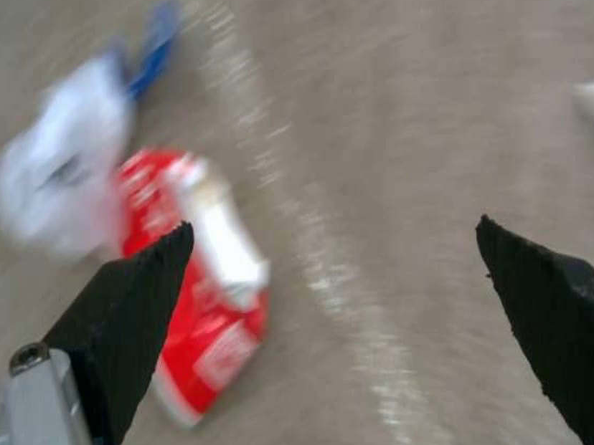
**Question:** Depth to point (361, 216), please.
**Answer:** 12.0 inches

**Question:** I'd like the distance from the camera to the wrapper located at (211, 322).
**Answer:** 9.8 inches

**Question:** Let me know whether point (271, 17) is farther from the camera than 7.9 inches. (yes/no)
**Answer:** yes

